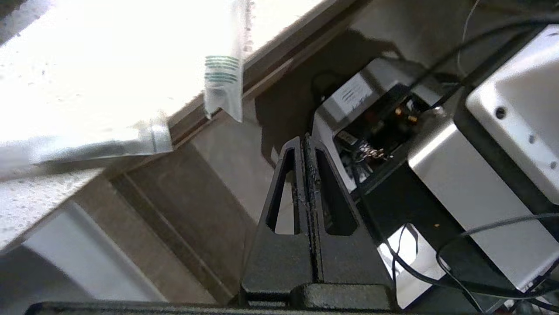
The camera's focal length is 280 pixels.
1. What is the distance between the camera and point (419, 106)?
~33in
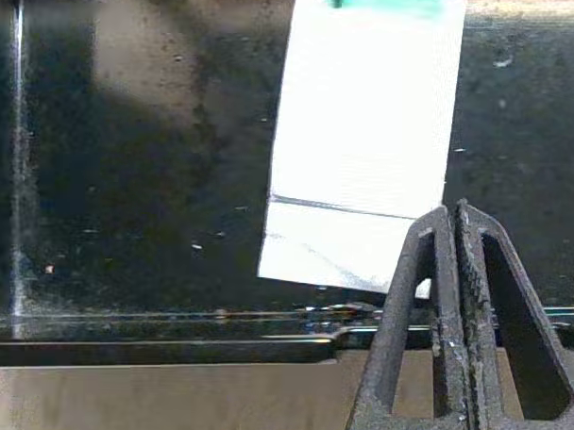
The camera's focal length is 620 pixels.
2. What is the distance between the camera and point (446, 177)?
~6in
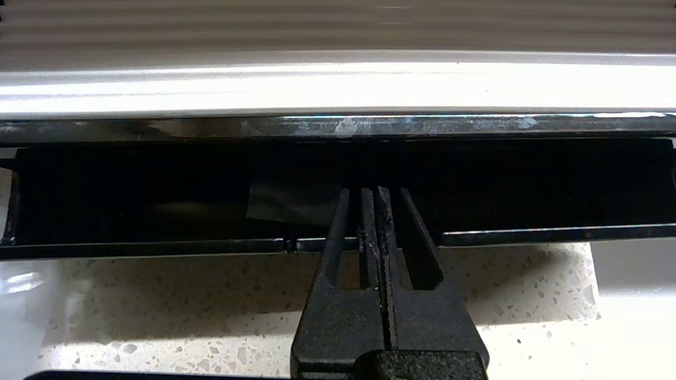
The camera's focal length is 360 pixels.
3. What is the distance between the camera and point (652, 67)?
~4in
